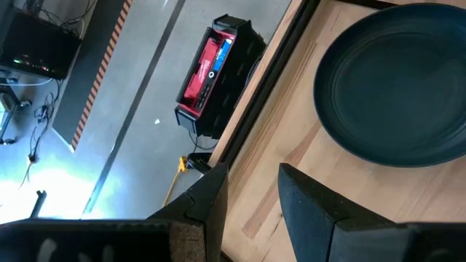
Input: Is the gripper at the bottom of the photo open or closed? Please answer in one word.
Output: Open
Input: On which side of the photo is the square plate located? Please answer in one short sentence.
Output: The plate is round rather than square, and it is on the right side of the photo.
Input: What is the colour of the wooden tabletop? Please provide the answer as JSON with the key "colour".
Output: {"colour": "light brown"}
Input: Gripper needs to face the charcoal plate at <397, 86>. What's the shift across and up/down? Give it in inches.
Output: 7.8 inches to the right, 0.3 inches up
